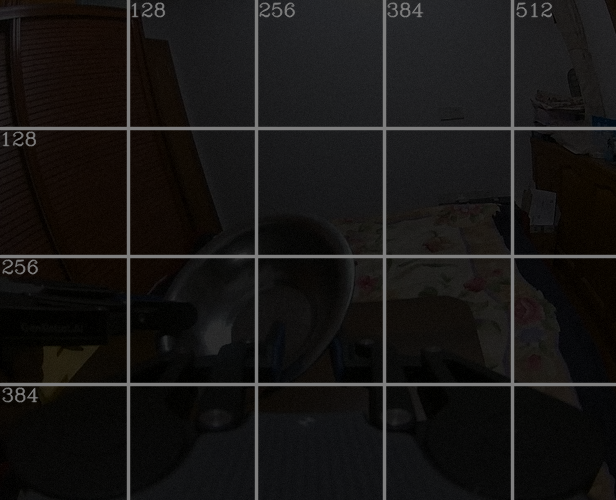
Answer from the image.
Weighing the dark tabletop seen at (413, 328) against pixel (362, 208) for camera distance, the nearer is the dark tabletop seen at (413, 328).
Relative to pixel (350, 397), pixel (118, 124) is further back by 0.75 m.
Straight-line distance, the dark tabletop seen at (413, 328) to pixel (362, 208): 1.89 m.
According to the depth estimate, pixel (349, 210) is 2.23 m from the camera.
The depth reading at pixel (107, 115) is 0.98 m.
